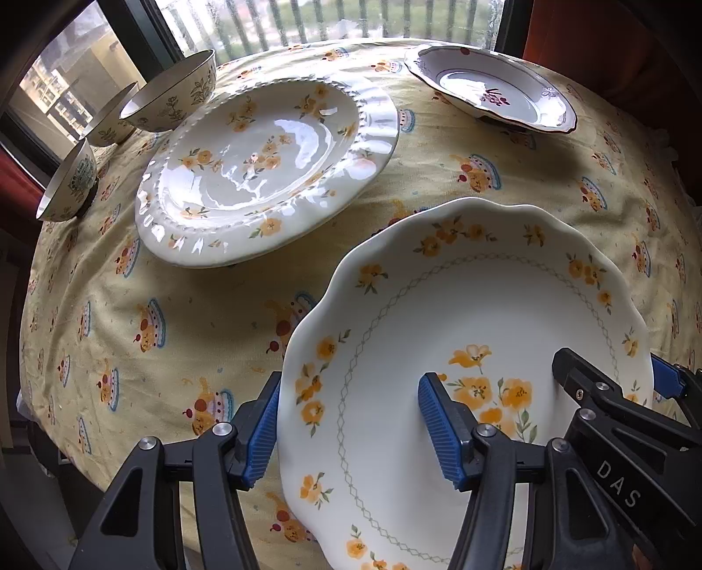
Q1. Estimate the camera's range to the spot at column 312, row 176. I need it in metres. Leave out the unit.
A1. 0.16

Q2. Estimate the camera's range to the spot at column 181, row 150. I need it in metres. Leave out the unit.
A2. 0.17

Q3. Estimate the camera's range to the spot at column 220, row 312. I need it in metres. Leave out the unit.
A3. 0.15

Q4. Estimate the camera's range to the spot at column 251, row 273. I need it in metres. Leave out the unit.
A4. 0.16

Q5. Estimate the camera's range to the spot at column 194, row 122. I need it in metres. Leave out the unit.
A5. 0.17

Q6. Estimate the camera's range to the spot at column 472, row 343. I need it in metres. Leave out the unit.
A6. 0.13

